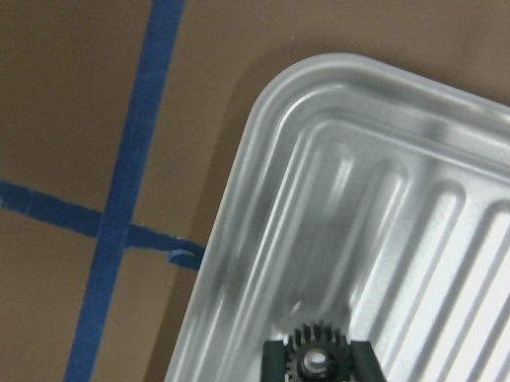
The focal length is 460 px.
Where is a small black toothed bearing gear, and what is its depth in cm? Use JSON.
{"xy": [317, 350], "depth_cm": 14.2}
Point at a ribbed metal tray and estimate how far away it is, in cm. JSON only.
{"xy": [406, 210], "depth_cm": 15.1}
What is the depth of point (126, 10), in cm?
14.4
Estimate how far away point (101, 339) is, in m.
0.167
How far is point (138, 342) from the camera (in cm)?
16.7
